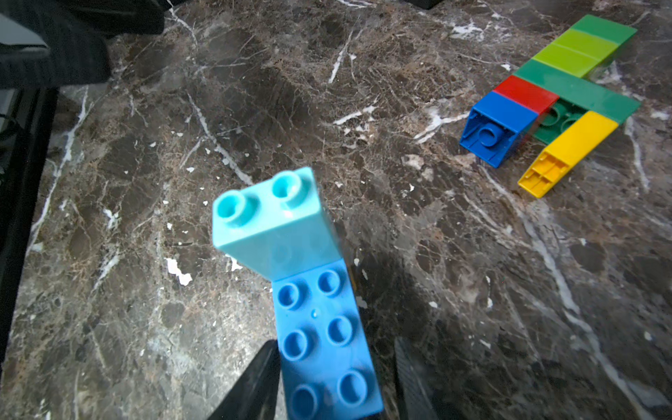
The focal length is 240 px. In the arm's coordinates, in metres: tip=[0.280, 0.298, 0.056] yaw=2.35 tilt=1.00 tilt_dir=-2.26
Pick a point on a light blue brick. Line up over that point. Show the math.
Light blue brick: at (269, 225)
Spot straight below the gripper: (333, 350)
Offset right in the image ≈ -0.010 m
Offset up in the image ≈ 0.025 m
Image right, in the arm's axes = (cos(yaw), sin(yaw)) = (cos(2.35), sin(2.35)) = (-0.703, 0.711)
Image up, in the arm's axes = (-sin(yaw), cos(yaw)) = (-0.711, -0.703)
Move = offset right × image right + offset up × image up = -0.010 × (-0.703, 0.711) + 0.025 × (-0.711, -0.703) = (-0.011, -0.025) m
Goal = tip + move = (0.280, 0.298) + (-0.011, -0.025) = (0.269, 0.273) m
Length of the move = √((-0.011)² + (-0.025)²) = 0.027 m
Lined up before the move (within 0.02 m)? 0.027 ≥ 0.02, so no
